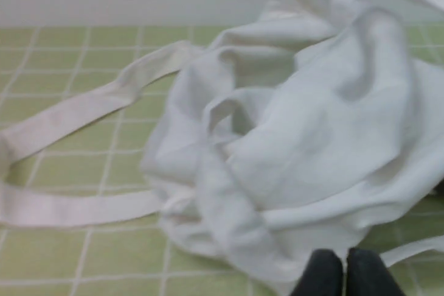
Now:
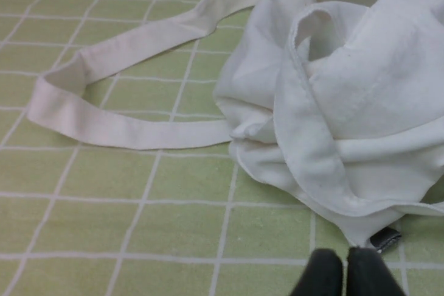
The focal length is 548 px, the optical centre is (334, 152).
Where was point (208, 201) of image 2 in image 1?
[141, 278]
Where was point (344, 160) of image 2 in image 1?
[270, 229]
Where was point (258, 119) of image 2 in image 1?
[185, 194]
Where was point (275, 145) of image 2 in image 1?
[202, 220]
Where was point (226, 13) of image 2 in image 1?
[152, 79]
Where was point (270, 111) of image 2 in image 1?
[195, 188]
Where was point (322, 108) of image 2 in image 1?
[243, 185]
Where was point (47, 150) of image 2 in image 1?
out of view
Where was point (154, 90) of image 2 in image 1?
[81, 165]
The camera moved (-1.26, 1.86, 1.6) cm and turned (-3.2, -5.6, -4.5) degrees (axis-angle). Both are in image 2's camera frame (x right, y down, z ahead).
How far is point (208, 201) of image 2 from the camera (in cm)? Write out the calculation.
Same point in image 1: (141, 278)
Lens distortion: small
Corrected for the turn = (141, 278) rotated by (3.2, 5.6, 4.5) degrees = (193, 230)
Shift in y = 230 − 201 = 29 px
Pixels from centre = 230 − 152 = 78 px
Depth = (focal length × move down − pixels from centre × move ahead) / shift = (548 × 1.86 − 78 × 1.6) / 29 = (1019.28 − 124.8) / 29 = 894.48 / 29 = 30.8 cm
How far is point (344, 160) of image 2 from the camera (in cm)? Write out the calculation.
Same point in image 1: (270, 229)
Lens distortion: small
Corrected for the turn = (270, 229) rotated by (3.2, 5.6, 4.5) degrees = (319, 194)
Shift in y = 194 − 160 = 34 px
Pixels from centre = 194 − 152 = 42 px
Depth = (focal length × move down − pixels from centre × move ahead) / shift = (548 × 1.86 − 42 × 1.6) / 34 = (1019.28 − 67.2) / 34 = 952.08 / 34 = 28.0 cm
